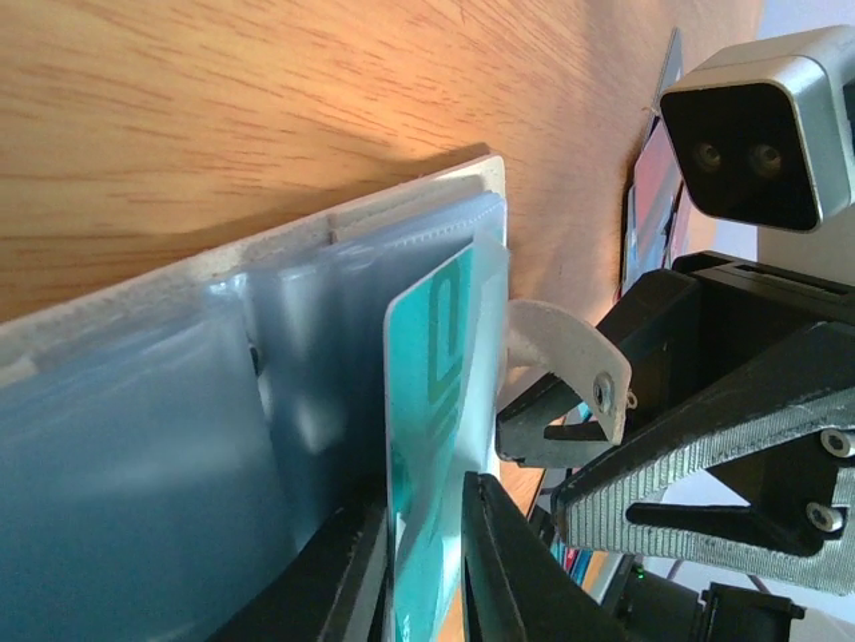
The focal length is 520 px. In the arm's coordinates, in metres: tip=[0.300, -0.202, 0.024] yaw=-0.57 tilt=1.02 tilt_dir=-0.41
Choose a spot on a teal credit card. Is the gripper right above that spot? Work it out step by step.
Teal credit card: at (446, 321)
Spot straight below the gripper: (424, 501)
Offset right in the image ≈ 0.009 m
Offset up in the image ≈ 0.032 m
Image right, in the arm's axes = (cos(yaw), sin(yaw)) = (cos(-0.57), sin(-0.57)) = (0.842, -0.540)
Image up, in the arm's axes = (-sin(yaw), cos(yaw)) = (0.540, 0.842)
Move = offset right * image right + offset up * image up = 0.009 * (0.842, -0.540) + 0.032 * (0.540, 0.842) = (0.025, 0.022) m
Goal = tip + move = (0.300, -0.202) + (0.025, 0.022) = (0.325, -0.180) m
Length of the move = sqrt(0.025^2 + 0.022^2) = 0.033 m
Lined up (within 0.02 m)? 0.033 >= 0.02, so no
